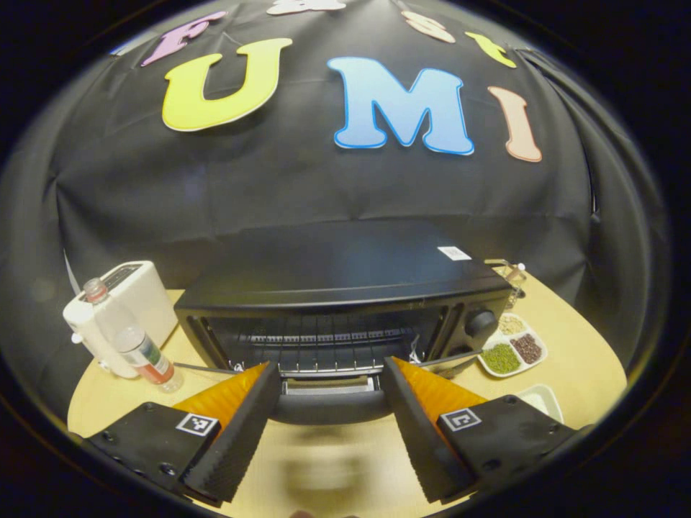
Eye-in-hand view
Less than 50 centimetres between the lens and the surface at (446, 336)?
yes
Less than 81 centimetres between the lens and the surface at (392, 164)?
yes
Less than 70 centimetres between the lens and the surface at (304, 110)?
yes
